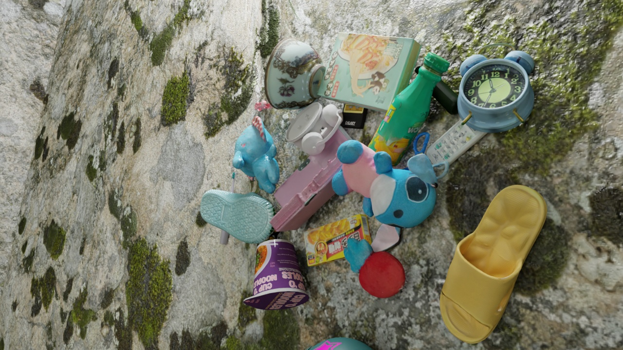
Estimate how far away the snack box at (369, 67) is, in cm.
90.9
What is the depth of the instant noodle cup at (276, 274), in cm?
95.0
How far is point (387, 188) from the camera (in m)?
0.753
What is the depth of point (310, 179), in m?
0.883
